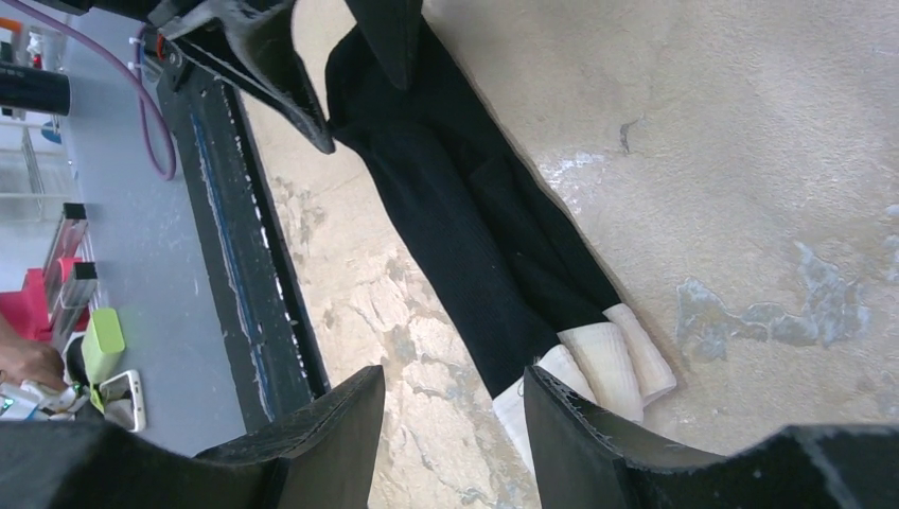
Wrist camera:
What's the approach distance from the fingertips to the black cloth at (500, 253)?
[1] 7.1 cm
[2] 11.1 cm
[1]

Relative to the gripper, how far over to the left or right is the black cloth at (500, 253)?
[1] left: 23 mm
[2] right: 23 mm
[2]

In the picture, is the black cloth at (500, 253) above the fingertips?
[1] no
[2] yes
[2]

